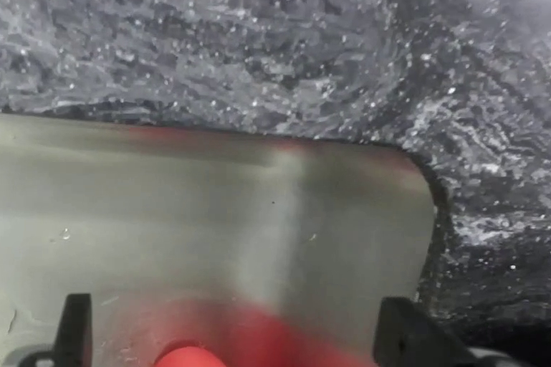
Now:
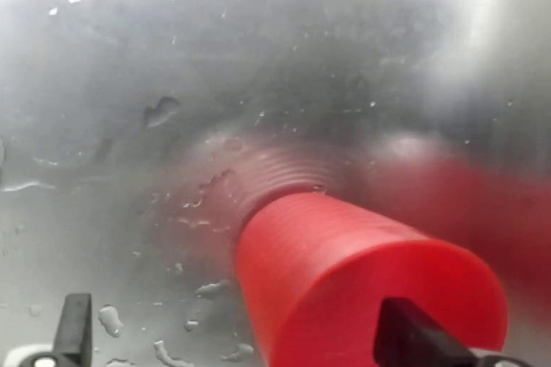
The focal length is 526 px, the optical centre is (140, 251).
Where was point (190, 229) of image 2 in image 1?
[123, 362]
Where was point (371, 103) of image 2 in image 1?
[232, 298]
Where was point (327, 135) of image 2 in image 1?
[207, 313]
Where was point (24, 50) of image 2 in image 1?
[34, 261]
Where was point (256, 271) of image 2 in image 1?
out of view
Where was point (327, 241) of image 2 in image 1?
out of view
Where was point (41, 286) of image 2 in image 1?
out of view
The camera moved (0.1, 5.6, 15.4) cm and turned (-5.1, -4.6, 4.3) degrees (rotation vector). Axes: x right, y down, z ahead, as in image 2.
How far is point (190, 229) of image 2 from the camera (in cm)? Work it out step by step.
Match in image 1: (123, 362)
Lens distortion: small
Corrected for the turn = (123, 362) rotated by (5.1, 4.6, -4.3) degrees = (172, 313)
Disparity in y = 313 − 229 = 84 px
Pixels from centre = 313 − 251 = 62 px
Depth = (focal length × move down − pixels from centre × move ahead) ÷ disparity = (526 × 5.6 − 62 × 15.4) ÷ 84 = (2945.6 − 954.8) ÷ 84 = 1990.8 ÷ 84 = 23.7 cm
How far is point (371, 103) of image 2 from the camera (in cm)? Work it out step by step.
Match in image 1: (232, 298)
Lens distortion: small
Corrected for the turn = (232, 298) rotated by (5.1, 4.6, -4.3) degrees = (277, 243)
Disparity in y = 243 − 103 = 140 px
Pixels from centre = 243 − 251 = -8 px
Depth = (focal length × move down − pixels from centre × move ahead) ÷ disparity = (526 × 5.6 − (-8) × 15.4) ÷ 140 = (2945.6 − (-123.2)) ÷ 140 = 3068.8 ÷ 140 = 21.9 cm
